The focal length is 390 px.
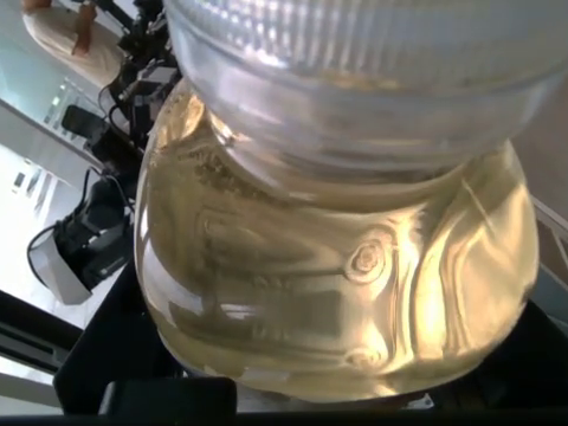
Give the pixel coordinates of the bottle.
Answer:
(344,272)

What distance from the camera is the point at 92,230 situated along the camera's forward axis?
2.108 ft

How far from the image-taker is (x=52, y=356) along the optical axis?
0.33 m

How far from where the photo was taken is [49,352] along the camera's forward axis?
0.32 meters

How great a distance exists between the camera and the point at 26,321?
0.31m

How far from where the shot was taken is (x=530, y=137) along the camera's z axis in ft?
1.88
